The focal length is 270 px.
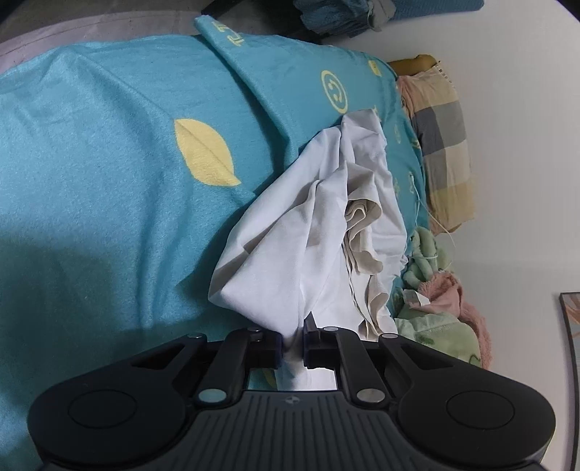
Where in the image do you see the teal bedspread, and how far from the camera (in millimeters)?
[108, 180], 115 millimeters

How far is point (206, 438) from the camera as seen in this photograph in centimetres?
4.4

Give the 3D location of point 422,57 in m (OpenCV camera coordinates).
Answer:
(0.524, -0.790, 0.795)

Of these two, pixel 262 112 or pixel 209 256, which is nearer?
pixel 209 256

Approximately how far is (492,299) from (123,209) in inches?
54.82

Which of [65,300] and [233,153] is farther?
[233,153]

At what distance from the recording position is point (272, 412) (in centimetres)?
5.4

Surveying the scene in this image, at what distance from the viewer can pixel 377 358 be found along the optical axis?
0.091 m

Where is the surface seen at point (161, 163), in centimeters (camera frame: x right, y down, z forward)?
(-7.5, -5.0, 13.6)

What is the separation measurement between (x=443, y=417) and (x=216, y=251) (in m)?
0.154

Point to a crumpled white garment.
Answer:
(290, 232)

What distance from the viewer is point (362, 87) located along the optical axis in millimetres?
468

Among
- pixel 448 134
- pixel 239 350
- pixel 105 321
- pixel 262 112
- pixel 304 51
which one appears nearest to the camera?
pixel 239 350

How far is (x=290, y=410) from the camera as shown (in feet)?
0.181

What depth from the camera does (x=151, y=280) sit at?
129 mm

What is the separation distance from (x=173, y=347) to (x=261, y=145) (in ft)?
0.588

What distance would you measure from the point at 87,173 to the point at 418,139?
973mm

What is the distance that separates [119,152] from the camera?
0.119 metres

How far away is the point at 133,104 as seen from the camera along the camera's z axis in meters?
0.120

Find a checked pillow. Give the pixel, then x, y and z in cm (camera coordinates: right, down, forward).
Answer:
(442,144), at (56.0, -40.5, 85.4)
